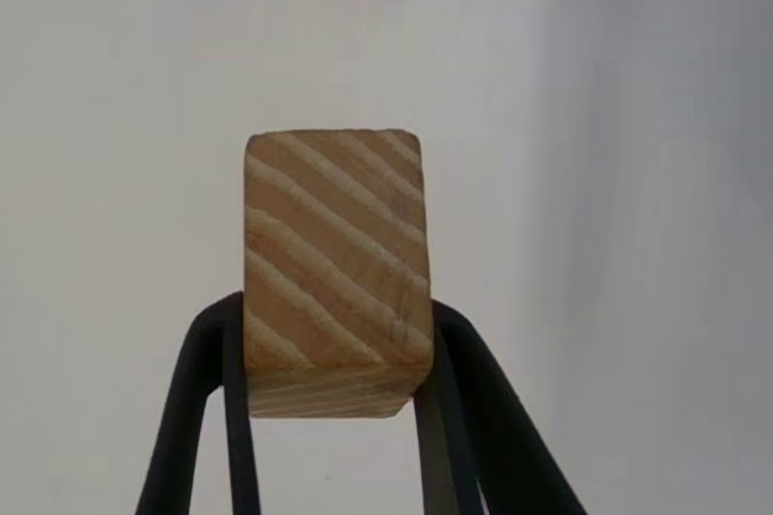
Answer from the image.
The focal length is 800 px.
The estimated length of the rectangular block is 4 cm.
